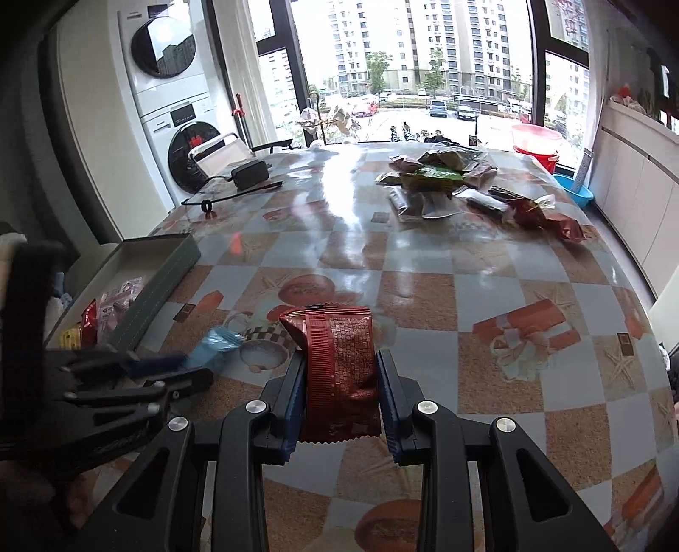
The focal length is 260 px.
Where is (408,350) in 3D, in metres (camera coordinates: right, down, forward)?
(0.045, 0.040, 0.169)

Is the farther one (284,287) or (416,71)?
(416,71)

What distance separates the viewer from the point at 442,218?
0.272 metres

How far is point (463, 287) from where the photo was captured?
199 millimetres

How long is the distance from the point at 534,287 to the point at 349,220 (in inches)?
8.17

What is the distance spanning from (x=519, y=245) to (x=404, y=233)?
0.414ft

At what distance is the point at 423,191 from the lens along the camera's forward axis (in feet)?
0.982

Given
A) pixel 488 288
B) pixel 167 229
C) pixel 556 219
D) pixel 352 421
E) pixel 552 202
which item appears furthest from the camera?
pixel 167 229

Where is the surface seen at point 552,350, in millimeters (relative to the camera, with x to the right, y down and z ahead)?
(155, 44, 143)

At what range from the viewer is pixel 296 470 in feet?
0.403

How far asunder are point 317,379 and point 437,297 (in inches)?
5.25

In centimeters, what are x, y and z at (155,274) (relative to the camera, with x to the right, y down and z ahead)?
(-19.7, -1.7, 22.4)

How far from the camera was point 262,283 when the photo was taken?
0.784 feet

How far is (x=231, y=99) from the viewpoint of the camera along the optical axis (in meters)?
1.464

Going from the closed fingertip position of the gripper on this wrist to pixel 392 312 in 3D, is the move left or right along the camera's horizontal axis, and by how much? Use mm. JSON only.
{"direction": "right", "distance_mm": 36}

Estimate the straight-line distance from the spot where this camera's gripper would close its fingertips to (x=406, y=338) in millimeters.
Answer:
64

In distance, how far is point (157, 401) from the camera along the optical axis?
109 millimetres

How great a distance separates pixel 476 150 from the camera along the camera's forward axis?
38.7 centimetres

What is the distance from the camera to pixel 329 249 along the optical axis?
10.18 inches

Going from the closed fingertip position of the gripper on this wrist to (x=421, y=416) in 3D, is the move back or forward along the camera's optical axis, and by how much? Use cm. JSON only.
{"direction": "back", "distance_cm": 5.7}

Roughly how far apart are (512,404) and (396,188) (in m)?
0.277

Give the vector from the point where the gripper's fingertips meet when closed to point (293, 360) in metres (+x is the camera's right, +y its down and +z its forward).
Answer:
(-0.021, -0.008, -0.028)

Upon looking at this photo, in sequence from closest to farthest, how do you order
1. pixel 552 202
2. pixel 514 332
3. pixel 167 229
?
1. pixel 514 332
2. pixel 552 202
3. pixel 167 229

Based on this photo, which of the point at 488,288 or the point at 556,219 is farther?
the point at 556,219

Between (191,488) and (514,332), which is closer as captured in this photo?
(191,488)

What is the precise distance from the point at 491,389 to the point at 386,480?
3.35 inches

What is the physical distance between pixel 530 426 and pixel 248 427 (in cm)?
15.7
